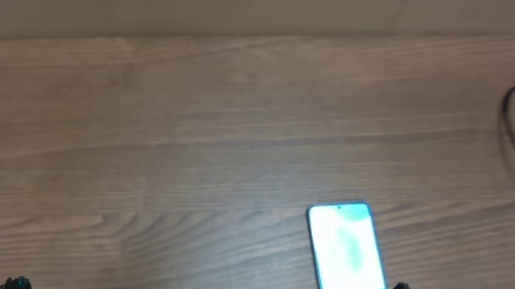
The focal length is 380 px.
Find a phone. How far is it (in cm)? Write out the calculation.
Pixel: (341, 222)
Endpoints: (317, 280), (382, 269)
Apparent size = sqrt((382 - 317)**2 + (280 - 269)**2) = 66 px
Real size ~ 7.6 cm
Depth = focal length * real size / apparent size = 380 * 7.6 / 66 = 43.8 cm
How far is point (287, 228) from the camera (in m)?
0.45
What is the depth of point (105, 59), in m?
0.52
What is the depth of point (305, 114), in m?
0.51
